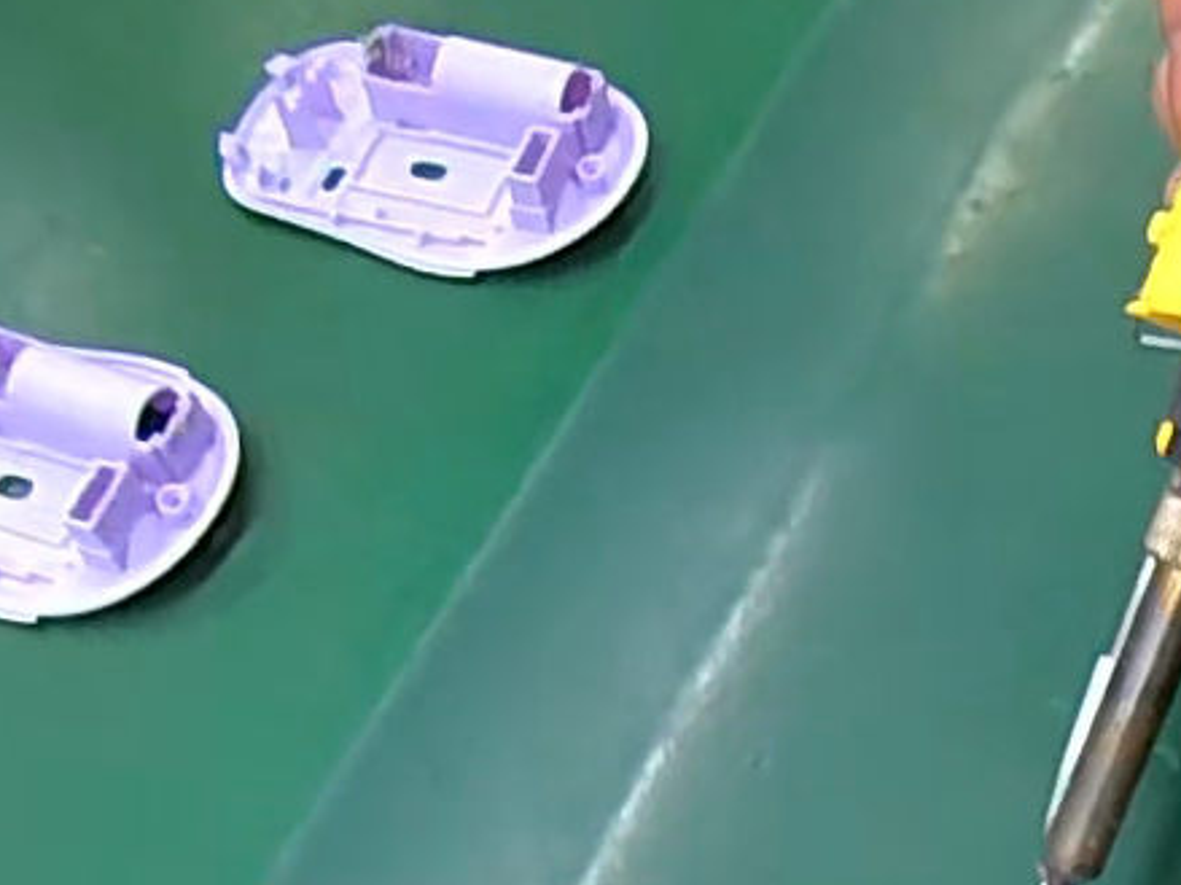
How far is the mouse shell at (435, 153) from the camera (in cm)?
33.2
